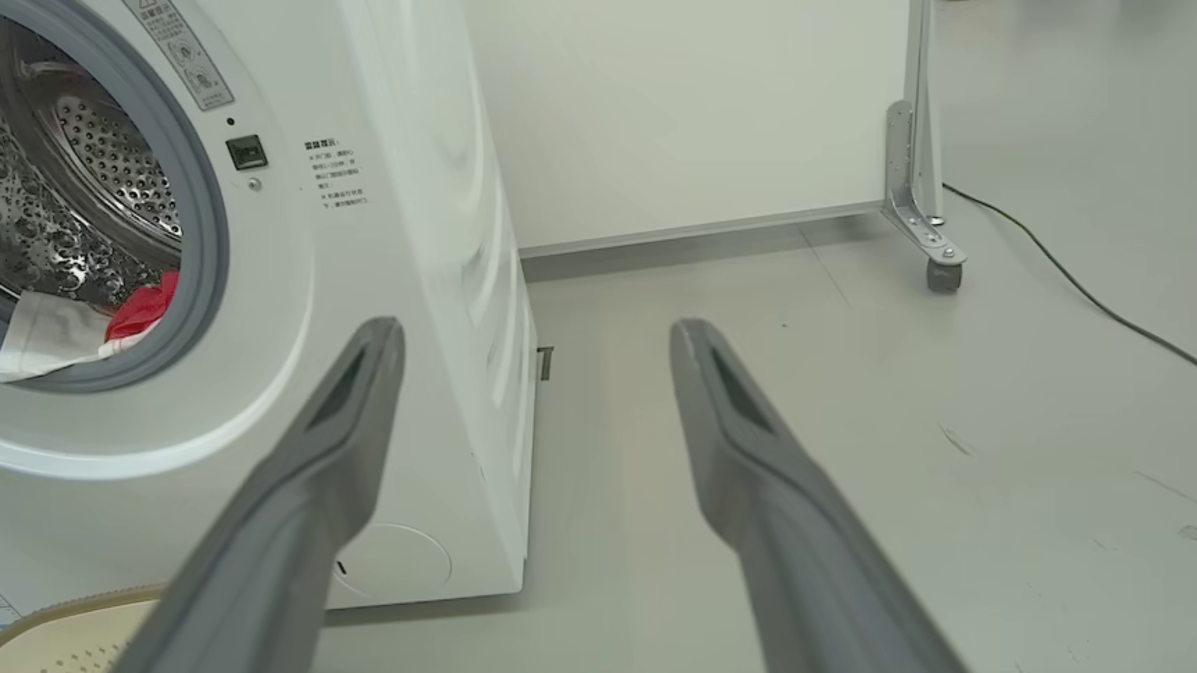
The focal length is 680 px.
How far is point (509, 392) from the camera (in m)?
0.73
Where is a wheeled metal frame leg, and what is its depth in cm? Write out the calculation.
Position in the image: (946, 257)
Edge pixels: (887, 121), (944, 291)
Size in pixels = sqrt((944 - 887)^2 + (291 - 121)^2) = 179 px
Physical size: about 25.8 cm
Depth = focal length * physical size / size in pixels = 680 * 25.8 / 179 = 98.0 cm
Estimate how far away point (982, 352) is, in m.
0.82
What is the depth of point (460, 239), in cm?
60.2
